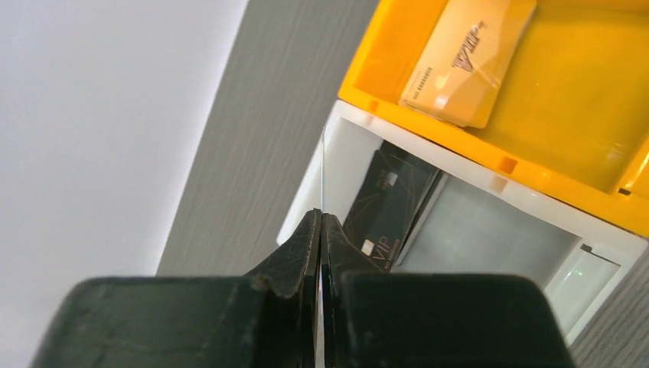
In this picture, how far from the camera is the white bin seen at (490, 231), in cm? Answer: 22.5 cm
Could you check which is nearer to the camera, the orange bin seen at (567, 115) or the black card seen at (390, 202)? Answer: the orange bin
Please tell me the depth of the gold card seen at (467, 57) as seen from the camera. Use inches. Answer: 8.7 in
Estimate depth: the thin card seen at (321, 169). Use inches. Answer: 9.5 in
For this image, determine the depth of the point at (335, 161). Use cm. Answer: 24.5 cm
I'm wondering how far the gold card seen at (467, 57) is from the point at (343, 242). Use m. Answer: 0.179 m
